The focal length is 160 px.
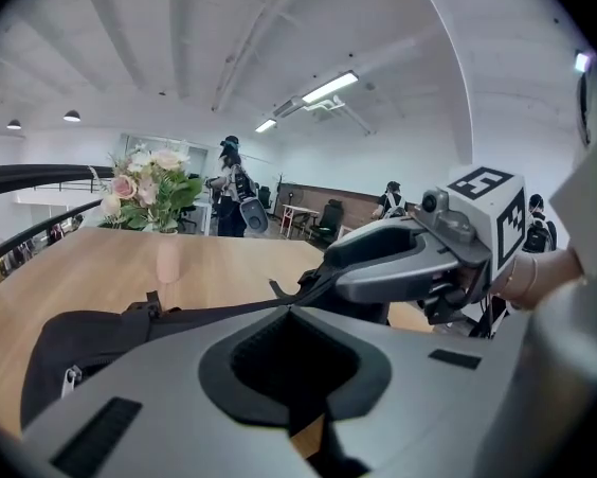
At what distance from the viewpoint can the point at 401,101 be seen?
6.591 ft

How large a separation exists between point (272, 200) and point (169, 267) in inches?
227.37

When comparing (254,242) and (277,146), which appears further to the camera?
(277,146)

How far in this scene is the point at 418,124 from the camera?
2.151m

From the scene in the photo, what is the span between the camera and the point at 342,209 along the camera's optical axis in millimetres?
3598

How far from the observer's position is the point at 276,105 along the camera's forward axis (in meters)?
3.499

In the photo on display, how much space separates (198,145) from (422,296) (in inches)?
239.52

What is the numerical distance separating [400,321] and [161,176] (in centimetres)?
66.2

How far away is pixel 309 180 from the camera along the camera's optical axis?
174.38 inches

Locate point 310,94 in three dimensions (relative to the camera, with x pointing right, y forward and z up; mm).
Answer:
(256, 2147, 2466)

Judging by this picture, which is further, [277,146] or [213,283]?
[277,146]

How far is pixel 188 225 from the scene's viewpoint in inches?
106.80

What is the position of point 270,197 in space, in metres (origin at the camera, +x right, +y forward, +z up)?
(-1.058, 5.850, 1.573)

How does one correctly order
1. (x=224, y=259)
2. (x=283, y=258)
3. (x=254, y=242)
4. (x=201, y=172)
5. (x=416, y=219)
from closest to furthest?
1. (x=416, y=219)
2. (x=224, y=259)
3. (x=283, y=258)
4. (x=254, y=242)
5. (x=201, y=172)

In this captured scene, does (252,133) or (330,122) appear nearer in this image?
(330,122)

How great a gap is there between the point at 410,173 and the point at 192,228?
4.139 m

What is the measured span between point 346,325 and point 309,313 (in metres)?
0.029

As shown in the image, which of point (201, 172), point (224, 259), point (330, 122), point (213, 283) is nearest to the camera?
point (213, 283)

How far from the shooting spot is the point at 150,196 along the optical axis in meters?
0.202

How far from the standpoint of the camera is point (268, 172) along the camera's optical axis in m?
5.658

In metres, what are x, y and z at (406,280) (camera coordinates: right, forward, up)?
(0.078, 0.103, -0.030)

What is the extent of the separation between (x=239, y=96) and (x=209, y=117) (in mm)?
1520

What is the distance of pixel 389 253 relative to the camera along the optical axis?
6.46 inches
